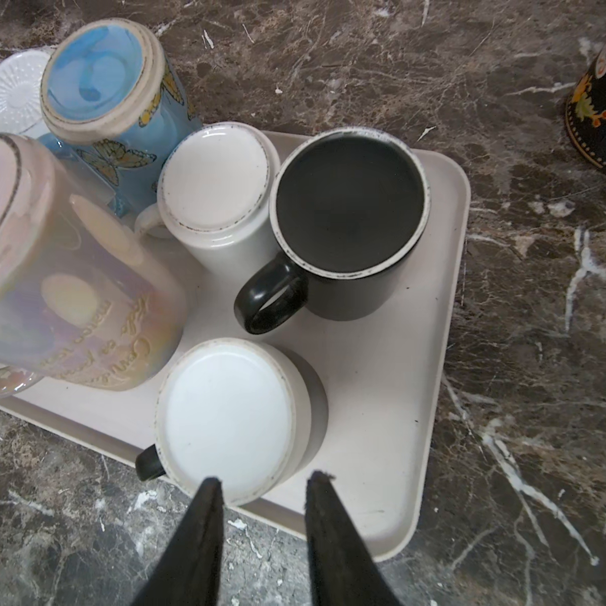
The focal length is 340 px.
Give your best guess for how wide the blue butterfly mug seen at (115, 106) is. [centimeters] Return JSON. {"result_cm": 7.3}
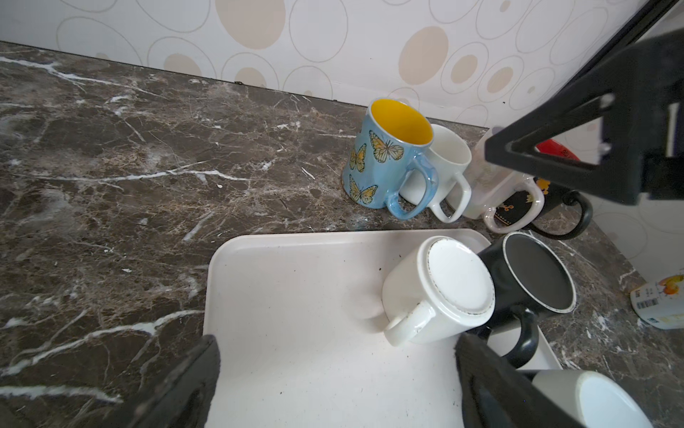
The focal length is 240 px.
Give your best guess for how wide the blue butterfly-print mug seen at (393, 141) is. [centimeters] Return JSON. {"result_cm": 10.6}
